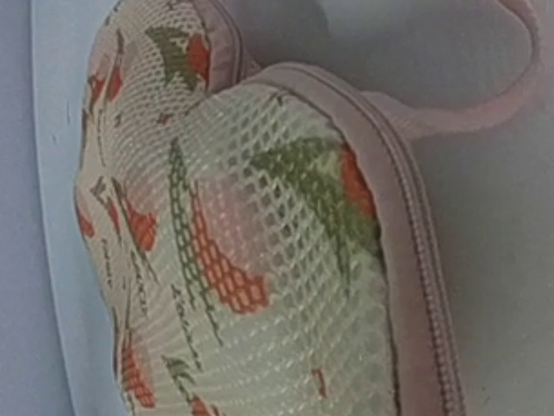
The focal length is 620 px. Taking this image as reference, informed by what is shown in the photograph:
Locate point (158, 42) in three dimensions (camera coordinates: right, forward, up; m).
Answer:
(-0.039, 0.194, 0.052)

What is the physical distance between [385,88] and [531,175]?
5.9 cm

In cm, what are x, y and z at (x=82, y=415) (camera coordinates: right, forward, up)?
(-21.1, 61.7, -21.4)

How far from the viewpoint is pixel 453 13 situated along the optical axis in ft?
0.539

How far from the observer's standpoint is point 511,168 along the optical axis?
15.2 centimetres

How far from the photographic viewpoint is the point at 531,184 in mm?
147

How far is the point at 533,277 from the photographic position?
0.149m

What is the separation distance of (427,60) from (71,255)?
0.453 m

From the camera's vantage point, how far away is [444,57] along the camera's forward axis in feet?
0.553

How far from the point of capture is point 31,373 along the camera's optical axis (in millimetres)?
628

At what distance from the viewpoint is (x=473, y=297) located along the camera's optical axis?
0.167 meters

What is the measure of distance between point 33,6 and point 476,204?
654 millimetres

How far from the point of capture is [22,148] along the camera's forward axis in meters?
0.658

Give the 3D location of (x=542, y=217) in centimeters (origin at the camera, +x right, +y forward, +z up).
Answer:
(6.6, 14.6, -0.2)

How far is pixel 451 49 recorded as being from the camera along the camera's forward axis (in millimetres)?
166

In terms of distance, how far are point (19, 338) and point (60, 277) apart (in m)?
0.096

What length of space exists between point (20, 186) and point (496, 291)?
1.975 feet

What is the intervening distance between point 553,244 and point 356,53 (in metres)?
0.093
